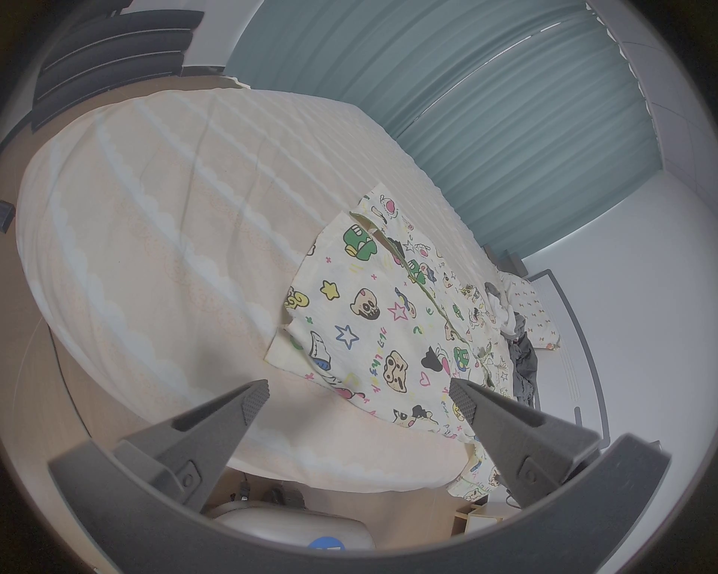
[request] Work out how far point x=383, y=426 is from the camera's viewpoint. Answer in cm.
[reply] about 17.5 centimetres
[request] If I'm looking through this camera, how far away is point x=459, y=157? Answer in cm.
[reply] about 118.1 centimetres
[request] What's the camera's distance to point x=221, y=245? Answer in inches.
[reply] about 5.7 inches
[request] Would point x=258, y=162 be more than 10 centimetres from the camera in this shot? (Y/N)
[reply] Y
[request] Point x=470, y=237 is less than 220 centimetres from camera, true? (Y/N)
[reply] Y
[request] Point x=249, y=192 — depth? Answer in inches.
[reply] about 7.4 inches
